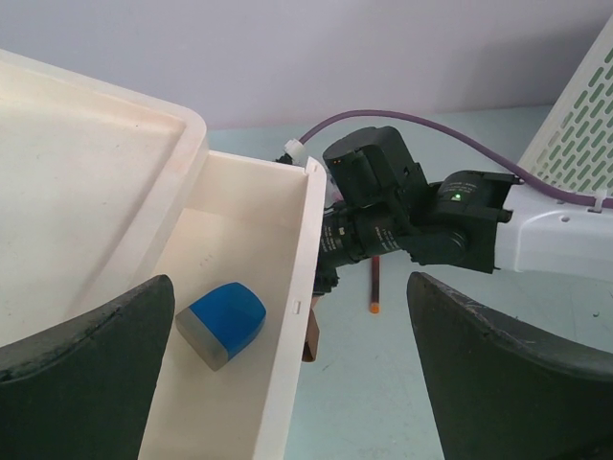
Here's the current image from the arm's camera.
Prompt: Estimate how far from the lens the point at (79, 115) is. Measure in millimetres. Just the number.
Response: 298

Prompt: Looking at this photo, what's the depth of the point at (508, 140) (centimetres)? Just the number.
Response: 77.1

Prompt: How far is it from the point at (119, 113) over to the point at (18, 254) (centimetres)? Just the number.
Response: 12.7

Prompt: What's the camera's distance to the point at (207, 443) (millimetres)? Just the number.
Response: 240

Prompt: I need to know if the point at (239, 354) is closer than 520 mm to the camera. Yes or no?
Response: Yes

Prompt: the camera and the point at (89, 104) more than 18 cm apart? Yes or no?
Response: Yes

